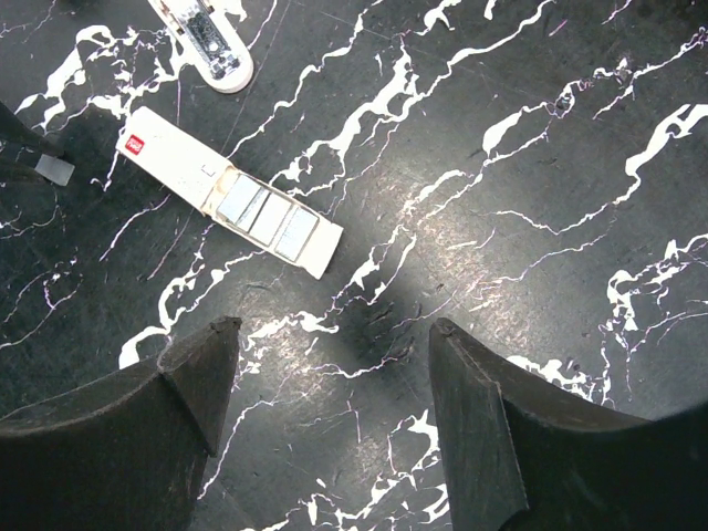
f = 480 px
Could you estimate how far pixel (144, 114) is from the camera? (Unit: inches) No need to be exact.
9 in

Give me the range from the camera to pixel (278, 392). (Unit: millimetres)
258 mm

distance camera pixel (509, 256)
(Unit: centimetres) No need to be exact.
25 cm

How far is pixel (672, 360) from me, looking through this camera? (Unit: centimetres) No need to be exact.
24 cm

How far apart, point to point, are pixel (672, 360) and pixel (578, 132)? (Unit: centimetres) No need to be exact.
13 cm

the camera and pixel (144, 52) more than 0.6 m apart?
nope

